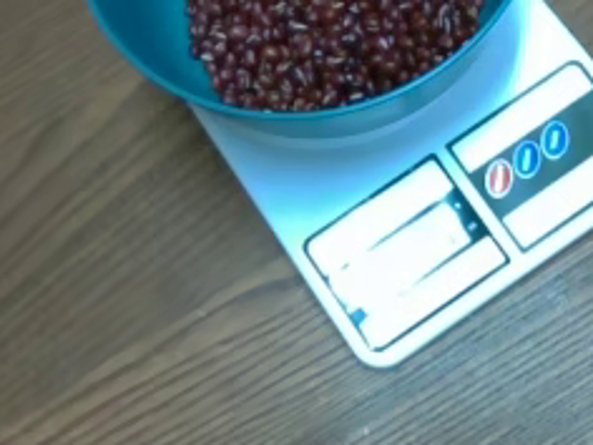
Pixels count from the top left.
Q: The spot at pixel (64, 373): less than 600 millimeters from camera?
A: yep
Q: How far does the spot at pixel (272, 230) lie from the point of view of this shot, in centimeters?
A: 34.9 centimeters
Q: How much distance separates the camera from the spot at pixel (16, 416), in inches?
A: 14.8 inches
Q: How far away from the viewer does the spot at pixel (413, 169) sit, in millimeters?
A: 342 millimeters
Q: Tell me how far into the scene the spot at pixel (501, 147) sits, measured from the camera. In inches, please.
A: 13.3 inches
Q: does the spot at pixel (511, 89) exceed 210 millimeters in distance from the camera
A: yep
